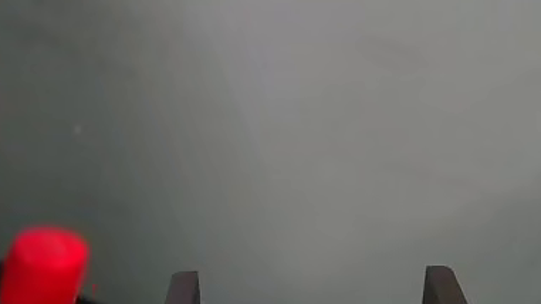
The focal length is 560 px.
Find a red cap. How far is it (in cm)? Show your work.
Location: (44, 263)
Endpoints: (3, 267), (81, 280)
Apparent size = √((81 − 3)² + (280 − 267)²) = 79 px
True size ≈ 3.1 cm
Depth = focal length × true size / apparent size = 560 × 3.1 / 79 = 22.0 cm
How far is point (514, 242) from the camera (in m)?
0.708
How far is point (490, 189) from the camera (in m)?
0.708
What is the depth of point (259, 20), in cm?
73.2
